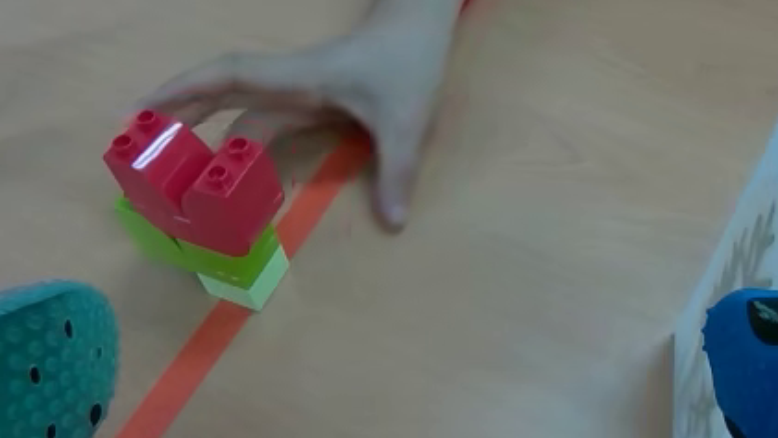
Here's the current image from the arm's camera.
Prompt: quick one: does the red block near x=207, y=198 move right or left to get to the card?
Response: Right

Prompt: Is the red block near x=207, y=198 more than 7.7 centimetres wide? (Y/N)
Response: N

